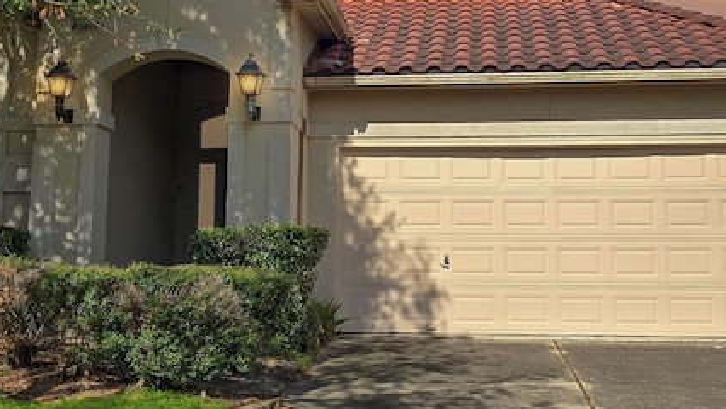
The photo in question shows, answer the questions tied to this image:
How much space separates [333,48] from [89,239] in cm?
385

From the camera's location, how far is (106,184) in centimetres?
1184

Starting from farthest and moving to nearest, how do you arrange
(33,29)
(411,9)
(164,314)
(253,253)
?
(411,9) → (33,29) → (253,253) → (164,314)

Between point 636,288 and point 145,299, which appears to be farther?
point 636,288

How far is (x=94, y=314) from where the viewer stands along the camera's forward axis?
8.16m

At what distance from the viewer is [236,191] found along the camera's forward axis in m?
11.4

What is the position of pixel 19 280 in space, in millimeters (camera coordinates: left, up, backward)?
(2844, -617, -8553)

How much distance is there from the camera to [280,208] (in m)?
11.3

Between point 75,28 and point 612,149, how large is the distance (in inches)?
252

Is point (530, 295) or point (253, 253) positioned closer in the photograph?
point (253, 253)

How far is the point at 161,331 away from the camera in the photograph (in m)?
7.99

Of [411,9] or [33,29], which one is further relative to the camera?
[411,9]

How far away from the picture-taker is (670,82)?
38.8 ft

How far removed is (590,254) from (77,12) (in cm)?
648

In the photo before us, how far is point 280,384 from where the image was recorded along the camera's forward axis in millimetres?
8837

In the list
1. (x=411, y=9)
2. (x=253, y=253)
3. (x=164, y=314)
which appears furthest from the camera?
(x=411, y=9)

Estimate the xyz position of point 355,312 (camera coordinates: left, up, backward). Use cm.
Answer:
(9, -129, -1252)

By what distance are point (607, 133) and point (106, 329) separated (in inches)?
259

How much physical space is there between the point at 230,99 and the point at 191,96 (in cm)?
374

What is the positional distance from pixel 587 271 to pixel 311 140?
3.66m

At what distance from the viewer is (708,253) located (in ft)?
39.7

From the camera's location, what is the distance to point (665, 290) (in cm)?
1214

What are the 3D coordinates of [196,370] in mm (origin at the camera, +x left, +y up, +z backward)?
(1266, -1251, -7935)
